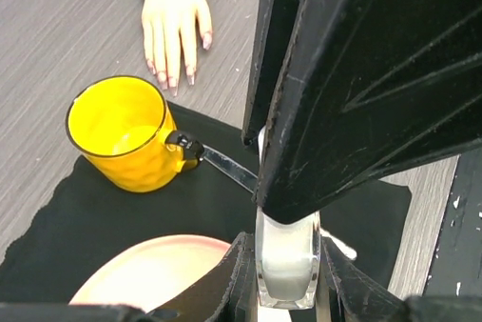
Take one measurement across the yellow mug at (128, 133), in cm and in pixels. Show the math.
Actual span ~ 11.4 cm
Edge pixels: (91, 85), (167, 183)
Span in pixels = sqrt((167 - 91)**2 + (183 - 85)**2) = 124 px
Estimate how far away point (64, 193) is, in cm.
38.8
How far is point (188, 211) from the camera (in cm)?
38.1
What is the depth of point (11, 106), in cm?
43.5
